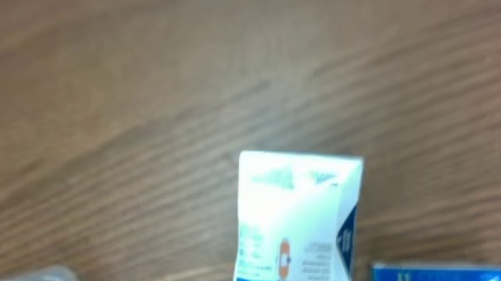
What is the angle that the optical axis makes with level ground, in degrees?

84°

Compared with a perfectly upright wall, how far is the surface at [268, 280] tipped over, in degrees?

85°

